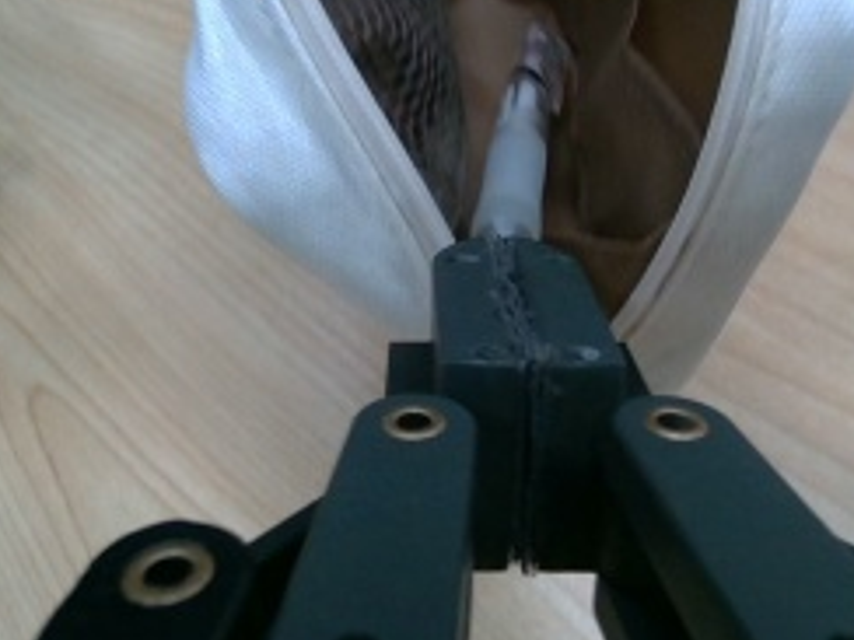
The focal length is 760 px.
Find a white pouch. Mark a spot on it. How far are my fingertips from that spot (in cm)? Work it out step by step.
Where the fingertips would meet: pixel (496, 299), depth ≈ 11.2 cm
White pouch: pixel (327, 89), depth ≈ 9.9 cm
Ahead = object depth - fingertip depth = 9.9 - 11.2 = -1.3 cm
Right of the fingertips ≈ -2.3 cm
Down from the fingertips ≈ -2.8 cm
Total distance = sqrt(ahead^2 + right^2 + down^2) = sqrt((-1.3)^2 + (-2.3)^2 + (-2.8)^2) = 3.8 cm
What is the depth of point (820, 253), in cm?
18.4
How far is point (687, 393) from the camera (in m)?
0.166
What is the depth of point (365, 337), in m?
0.188
